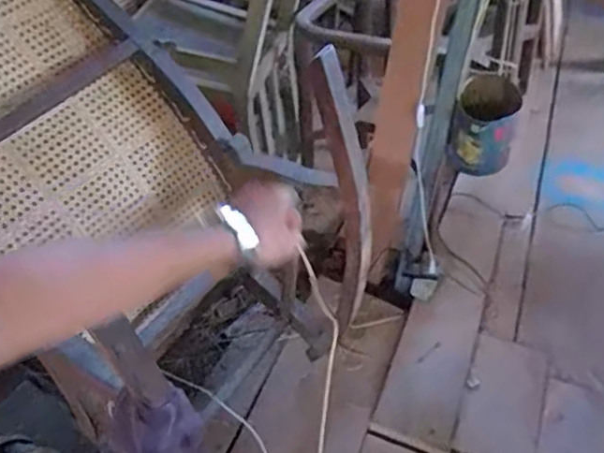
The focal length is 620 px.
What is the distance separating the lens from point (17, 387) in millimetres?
1352

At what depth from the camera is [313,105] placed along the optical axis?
1961 millimetres

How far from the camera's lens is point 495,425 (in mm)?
1582

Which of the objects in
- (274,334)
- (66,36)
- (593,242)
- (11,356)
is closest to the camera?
(11,356)

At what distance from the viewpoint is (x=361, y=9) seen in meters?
2.779

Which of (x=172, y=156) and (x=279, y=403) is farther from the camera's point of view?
(x=279, y=403)

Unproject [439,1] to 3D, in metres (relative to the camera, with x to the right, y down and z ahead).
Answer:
(0.311, -0.510, 1.421)

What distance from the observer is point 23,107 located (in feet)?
3.761

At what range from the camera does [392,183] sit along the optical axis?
1.814m

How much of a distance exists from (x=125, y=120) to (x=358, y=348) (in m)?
0.916

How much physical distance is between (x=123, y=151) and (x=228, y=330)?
0.775m

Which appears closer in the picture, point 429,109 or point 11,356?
point 11,356

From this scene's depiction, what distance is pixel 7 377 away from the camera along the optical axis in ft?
4.375

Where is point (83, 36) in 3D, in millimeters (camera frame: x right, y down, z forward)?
(-478, -418, 1325)

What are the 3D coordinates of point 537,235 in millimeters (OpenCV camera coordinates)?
(805, 31, 2175)

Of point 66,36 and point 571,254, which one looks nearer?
point 66,36

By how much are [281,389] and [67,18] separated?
106.4 cm

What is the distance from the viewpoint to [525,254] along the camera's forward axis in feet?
6.813

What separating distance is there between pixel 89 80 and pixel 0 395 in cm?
72.3

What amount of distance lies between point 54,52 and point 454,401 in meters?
1.277

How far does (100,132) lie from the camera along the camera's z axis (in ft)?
4.107

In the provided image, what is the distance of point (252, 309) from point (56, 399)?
0.683 metres

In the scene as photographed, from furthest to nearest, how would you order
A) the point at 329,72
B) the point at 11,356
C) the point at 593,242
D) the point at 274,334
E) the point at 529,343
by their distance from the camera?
the point at 593,242 > the point at 529,343 > the point at 274,334 > the point at 329,72 > the point at 11,356
